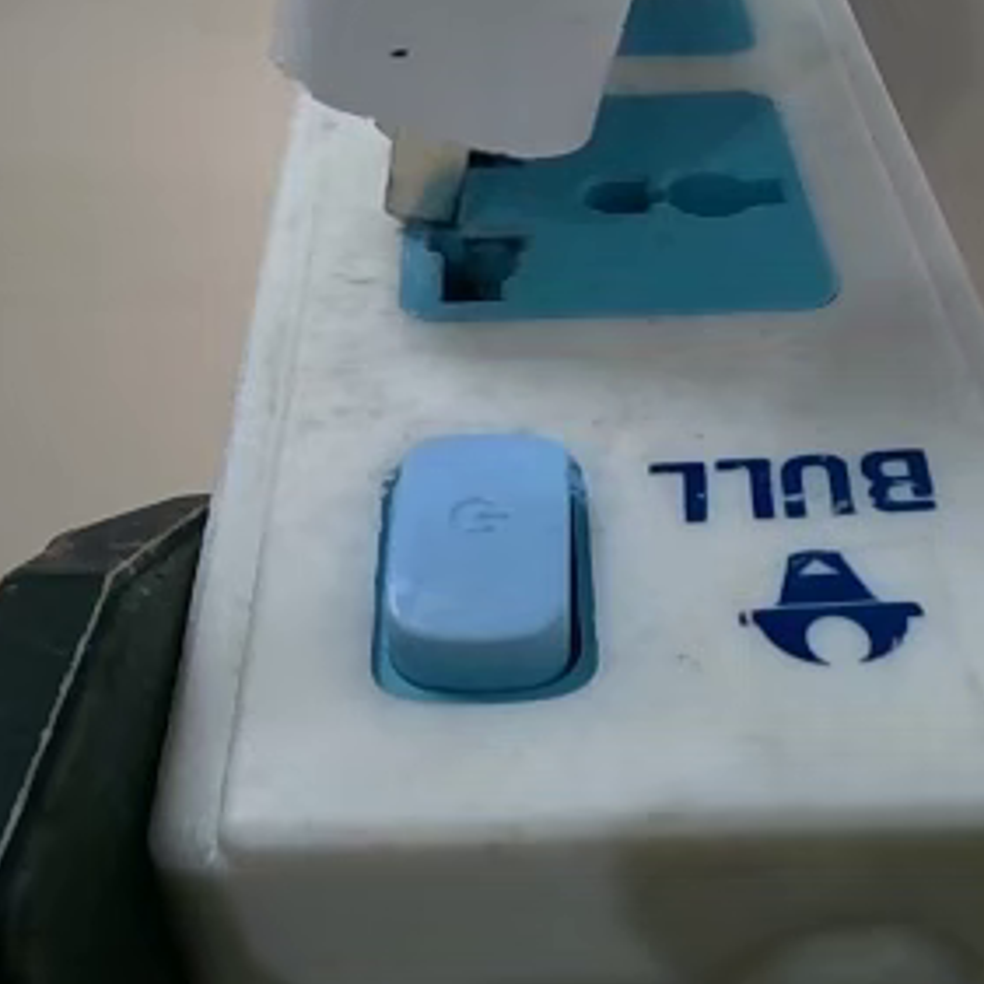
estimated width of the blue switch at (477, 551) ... 1.0 centimetres.
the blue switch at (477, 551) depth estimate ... 7.5 centimetres.
